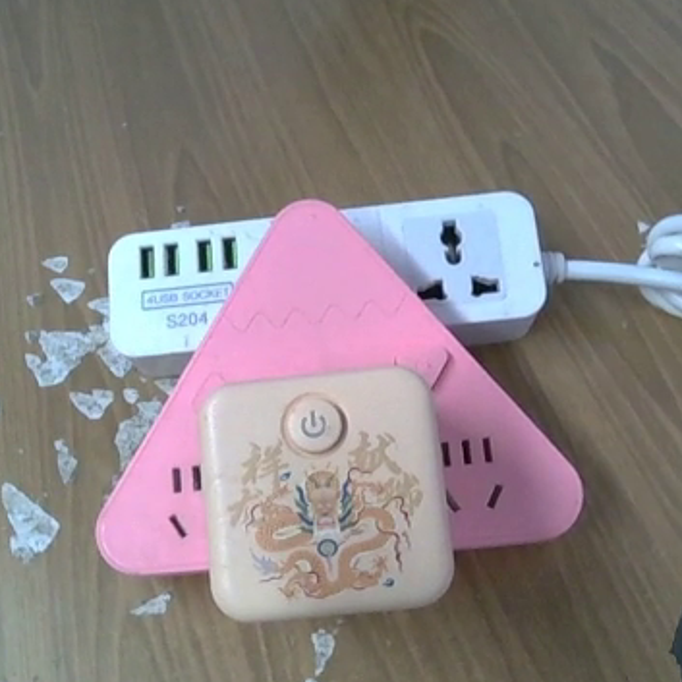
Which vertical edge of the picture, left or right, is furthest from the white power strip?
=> left
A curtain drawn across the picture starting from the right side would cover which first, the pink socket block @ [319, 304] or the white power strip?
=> the white power strip
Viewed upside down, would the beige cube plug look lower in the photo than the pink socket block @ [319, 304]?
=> no
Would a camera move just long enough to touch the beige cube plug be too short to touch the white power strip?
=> yes
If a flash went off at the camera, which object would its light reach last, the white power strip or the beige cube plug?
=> the white power strip
